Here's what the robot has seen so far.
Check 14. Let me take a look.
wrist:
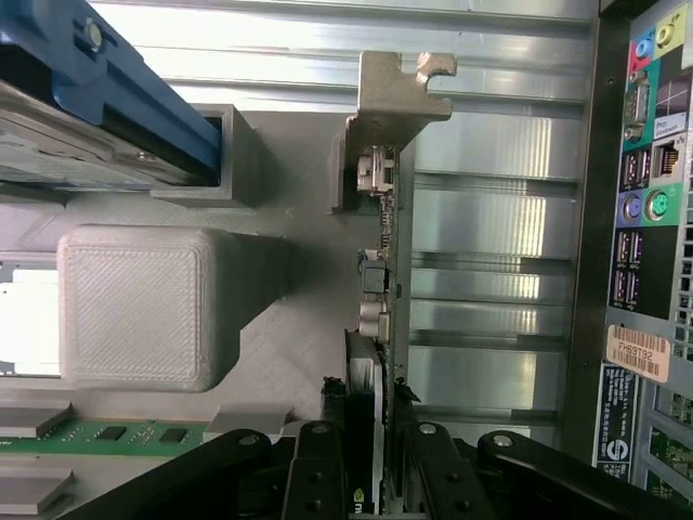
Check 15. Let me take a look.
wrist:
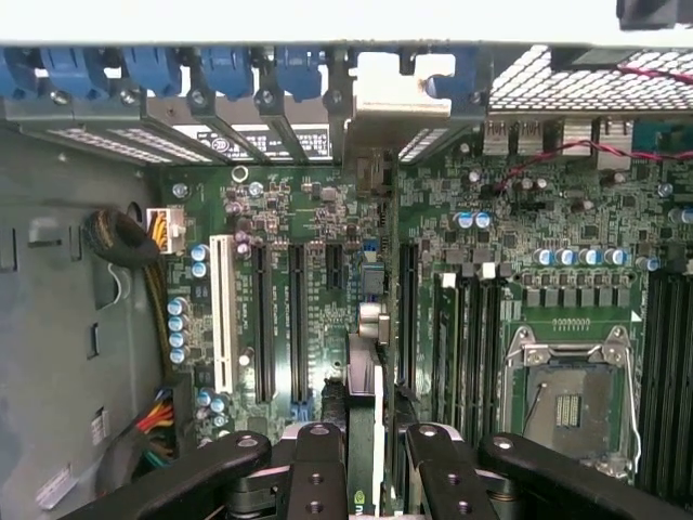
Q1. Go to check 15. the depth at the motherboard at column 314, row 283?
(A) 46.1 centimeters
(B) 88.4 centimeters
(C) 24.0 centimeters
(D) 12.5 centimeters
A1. (C) 24.0 centimeters

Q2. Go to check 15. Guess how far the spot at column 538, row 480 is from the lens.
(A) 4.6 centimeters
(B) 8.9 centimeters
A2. (B) 8.9 centimeters

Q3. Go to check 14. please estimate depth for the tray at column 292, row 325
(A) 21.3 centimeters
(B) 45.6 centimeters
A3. (A) 21.3 centimeters

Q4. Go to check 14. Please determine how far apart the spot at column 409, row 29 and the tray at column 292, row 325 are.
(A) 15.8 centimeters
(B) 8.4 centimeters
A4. (A) 15.8 centimeters

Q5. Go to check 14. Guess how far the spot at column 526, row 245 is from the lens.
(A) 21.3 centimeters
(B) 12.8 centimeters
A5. (A) 21.3 centimeters

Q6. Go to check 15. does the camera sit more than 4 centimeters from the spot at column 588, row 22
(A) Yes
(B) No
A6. (A) Yes

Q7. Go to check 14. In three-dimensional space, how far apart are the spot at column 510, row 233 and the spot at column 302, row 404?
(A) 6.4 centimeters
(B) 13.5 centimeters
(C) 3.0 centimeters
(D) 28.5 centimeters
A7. (B) 13.5 centimeters

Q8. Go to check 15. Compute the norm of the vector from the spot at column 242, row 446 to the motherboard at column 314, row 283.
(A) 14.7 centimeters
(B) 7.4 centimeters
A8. (A) 14.7 centimeters

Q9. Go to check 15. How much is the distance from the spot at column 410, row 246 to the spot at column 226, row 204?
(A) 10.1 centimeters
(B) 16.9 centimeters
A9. (A) 10.1 centimeters

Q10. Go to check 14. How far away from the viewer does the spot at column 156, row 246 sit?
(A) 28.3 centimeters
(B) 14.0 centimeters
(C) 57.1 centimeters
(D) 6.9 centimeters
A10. (D) 6.9 centimeters

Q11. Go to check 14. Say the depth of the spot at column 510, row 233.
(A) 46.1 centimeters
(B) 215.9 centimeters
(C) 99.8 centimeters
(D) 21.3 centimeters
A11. (D) 21.3 centimeters

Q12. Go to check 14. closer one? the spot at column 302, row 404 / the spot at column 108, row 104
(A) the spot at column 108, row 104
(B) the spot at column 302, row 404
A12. (A) the spot at column 108, row 104

